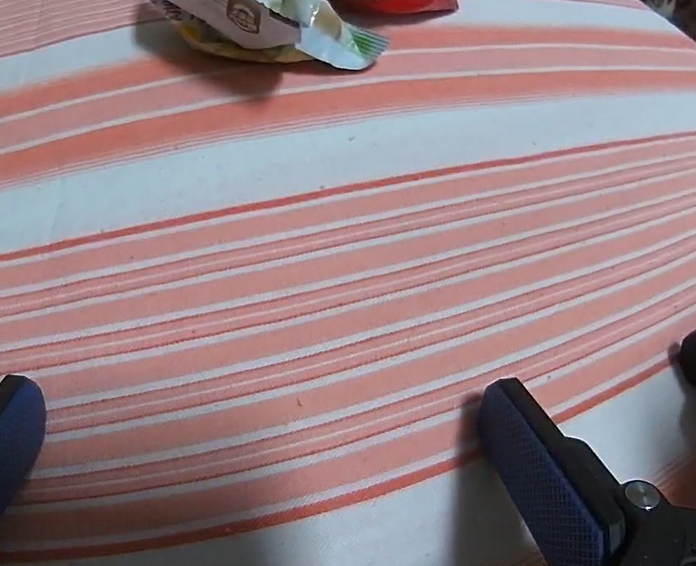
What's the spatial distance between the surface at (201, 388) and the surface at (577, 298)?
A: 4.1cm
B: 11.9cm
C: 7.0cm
B: 11.9cm
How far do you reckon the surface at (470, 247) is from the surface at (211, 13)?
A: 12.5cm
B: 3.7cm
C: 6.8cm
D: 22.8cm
A: 12.5cm
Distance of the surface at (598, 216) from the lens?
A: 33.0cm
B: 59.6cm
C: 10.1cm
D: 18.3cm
D: 18.3cm
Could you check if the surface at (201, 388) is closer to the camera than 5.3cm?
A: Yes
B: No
B: No
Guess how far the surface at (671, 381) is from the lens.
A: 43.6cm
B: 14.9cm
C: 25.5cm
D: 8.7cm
B: 14.9cm
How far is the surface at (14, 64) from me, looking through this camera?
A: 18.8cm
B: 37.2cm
A: 18.8cm
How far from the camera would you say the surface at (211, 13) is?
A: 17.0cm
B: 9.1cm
A: 17.0cm
